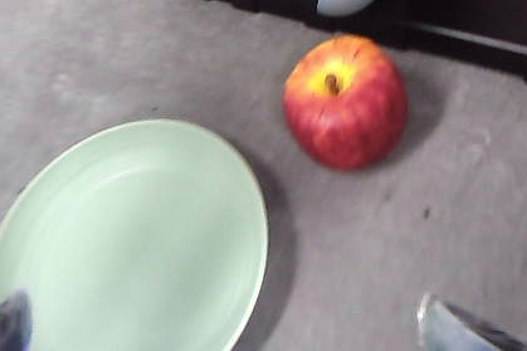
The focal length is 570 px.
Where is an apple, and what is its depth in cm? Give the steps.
Position in the image: (343, 89)
Endpoints: (318, 46), (375, 161)
Apparent size = √((375 - 318)² + (161 - 46)²) = 128 px
Physical size ≈ 7.4 cm
Distance = focal length × physical size / apparent size = 570 × 7.4 / 128 = 33.0 cm
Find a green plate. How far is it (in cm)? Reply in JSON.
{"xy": [135, 240], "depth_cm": 39.0}
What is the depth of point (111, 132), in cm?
41.0
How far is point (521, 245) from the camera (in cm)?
30.6
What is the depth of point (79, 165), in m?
0.423
